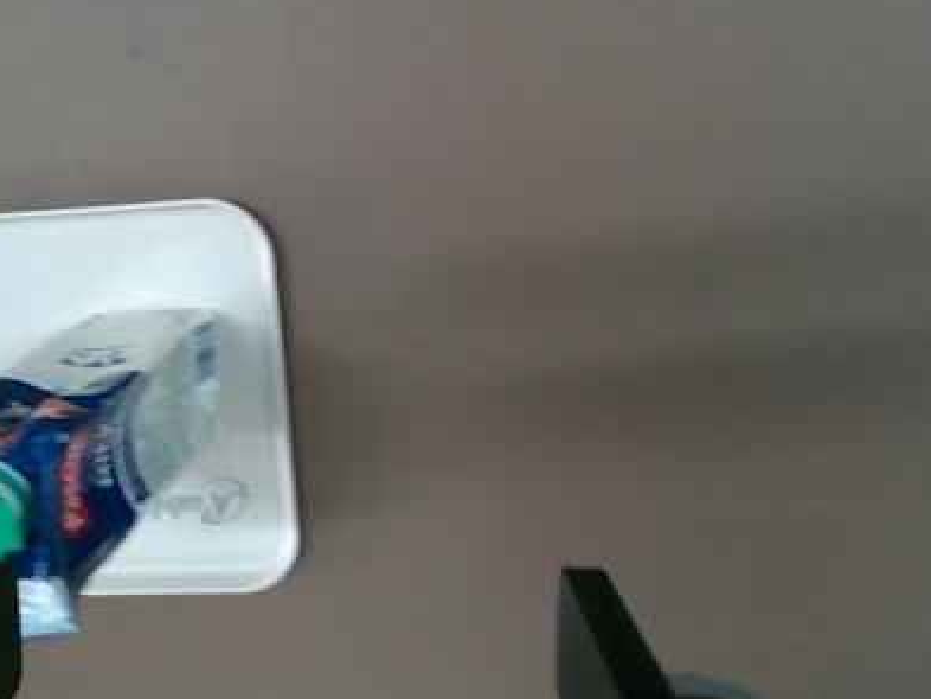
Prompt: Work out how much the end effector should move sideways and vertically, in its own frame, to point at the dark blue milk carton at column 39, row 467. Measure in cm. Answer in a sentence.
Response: The in-plane displacement from the gripper axis to the dark blue milk carton at column 39, row 467 amounts to 9.6cm to the left and 2.8cm down.

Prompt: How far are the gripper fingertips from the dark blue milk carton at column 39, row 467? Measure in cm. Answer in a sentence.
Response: From the end effector fingertips to the dark blue milk carton at column 39, row 467 it is 17.4cm.

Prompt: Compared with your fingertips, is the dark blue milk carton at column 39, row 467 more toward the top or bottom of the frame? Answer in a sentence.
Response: The dark blue milk carton at column 39, row 467 is nearer the top of the frame than the fingertips.

